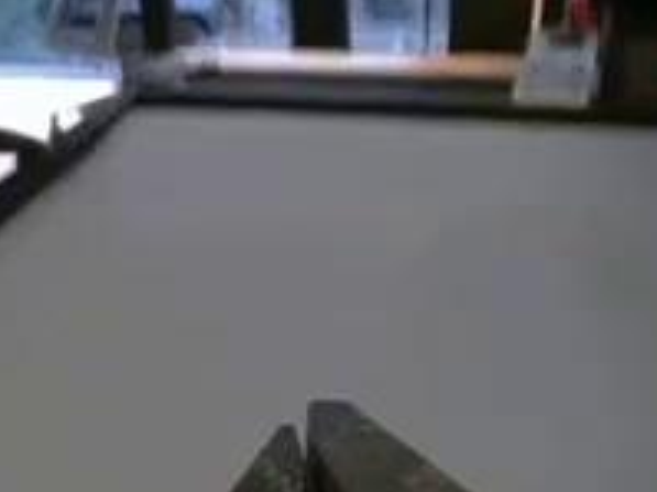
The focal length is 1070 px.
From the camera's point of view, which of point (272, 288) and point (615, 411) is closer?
point (615, 411)

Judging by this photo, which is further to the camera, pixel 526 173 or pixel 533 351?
pixel 526 173

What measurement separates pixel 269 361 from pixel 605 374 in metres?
0.143

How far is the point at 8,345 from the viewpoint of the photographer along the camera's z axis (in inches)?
19.45

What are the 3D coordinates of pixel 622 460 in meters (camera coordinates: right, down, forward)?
(0.108, 0.081, 0.415)

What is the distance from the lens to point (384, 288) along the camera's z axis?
0.543 m

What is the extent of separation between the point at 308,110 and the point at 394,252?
0.807 ft

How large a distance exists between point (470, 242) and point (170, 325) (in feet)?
0.577

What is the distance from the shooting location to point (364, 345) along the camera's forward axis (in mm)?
492

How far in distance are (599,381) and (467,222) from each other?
16.9 cm

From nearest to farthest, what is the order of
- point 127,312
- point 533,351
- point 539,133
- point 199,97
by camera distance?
point 533,351, point 127,312, point 539,133, point 199,97

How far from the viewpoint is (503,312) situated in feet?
1.708

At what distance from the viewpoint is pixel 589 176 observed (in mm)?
669

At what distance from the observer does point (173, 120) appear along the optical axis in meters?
0.786

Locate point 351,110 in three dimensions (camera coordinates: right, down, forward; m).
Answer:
(0.014, -0.098, 0.787)

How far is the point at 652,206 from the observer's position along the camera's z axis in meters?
0.626

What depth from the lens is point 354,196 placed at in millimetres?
652

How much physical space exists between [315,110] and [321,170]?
0.114 m

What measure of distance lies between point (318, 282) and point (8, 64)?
3.350 meters

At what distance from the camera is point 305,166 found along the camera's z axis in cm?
69.4

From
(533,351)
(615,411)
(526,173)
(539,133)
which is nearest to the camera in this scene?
(615,411)

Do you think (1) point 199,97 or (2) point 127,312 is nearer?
(2) point 127,312

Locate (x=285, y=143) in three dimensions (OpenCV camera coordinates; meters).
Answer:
(-0.032, -0.069, 0.734)
